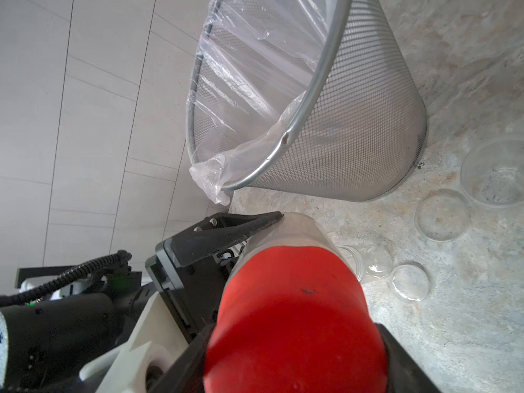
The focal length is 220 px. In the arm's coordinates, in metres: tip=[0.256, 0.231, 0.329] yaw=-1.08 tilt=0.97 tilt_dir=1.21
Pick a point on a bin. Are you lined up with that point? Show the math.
Bin: at (360, 112)
Going straight down, the gripper lands at: (291, 334)
Offset right in the image ≈ -0.012 m, ignoring height (the point only appears right of the landing spot because of the viewpoint)
Offset up in the image ≈ 0.156 m
Image right, in the arm's axes = (cos(yaw), sin(yaw)) = (cos(-1.08), sin(-1.08)) = (0.471, -0.882)
Image up, in the arm's axes = (-sin(yaw), cos(yaw)) = (0.882, 0.471)
Move = offset right × image right + offset up × image up = -0.012 × (0.471, -0.882) + 0.156 × (0.882, 0.471) = (0.132, 0.084) m
Target = tip + move = (0.256, 0.231) + (0.132, 0.084) = (0.388, 0.315) m
Length of the move = √(0.132² + 0.084²) = 0.156 m
Lined up (within 0.02 m)? 0.156 ≥ 0.02, so no
